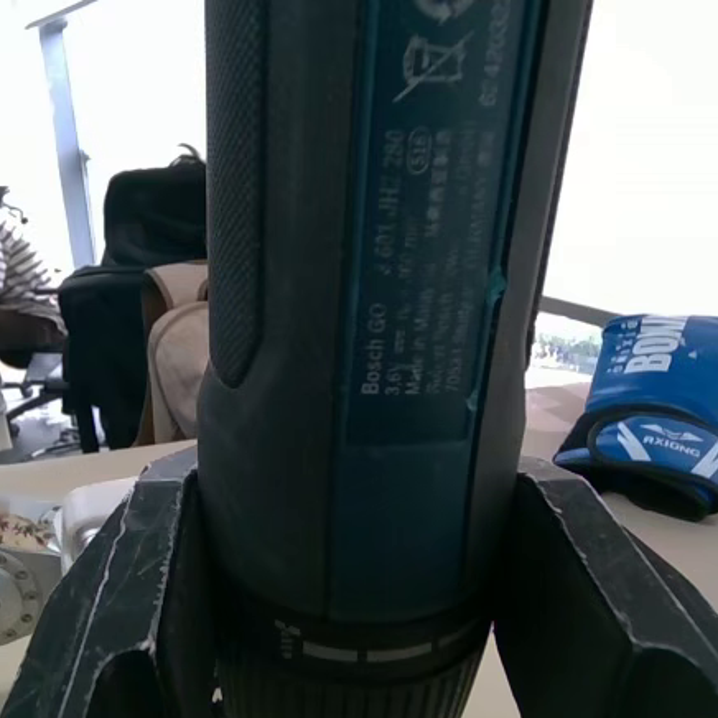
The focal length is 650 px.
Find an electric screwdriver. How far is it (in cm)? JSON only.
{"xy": [386, 155], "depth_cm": 5.4}
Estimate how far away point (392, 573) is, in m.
0.07
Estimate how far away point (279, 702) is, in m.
0.08
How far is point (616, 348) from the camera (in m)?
0.65
